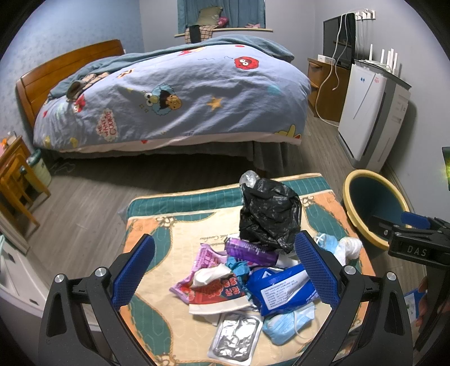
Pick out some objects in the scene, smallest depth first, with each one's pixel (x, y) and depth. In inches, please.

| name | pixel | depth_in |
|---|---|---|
| blue face mask | [280, 328] | 7.1 |
| blue plastic packet | [289, 289] | 8.2 |
| blue face mask | [328, 243] | 10.4 |
| pink plastic wrapper | [206, 257] | 11.0 |
| black plastic bag | [270, 214] | 11.1 |

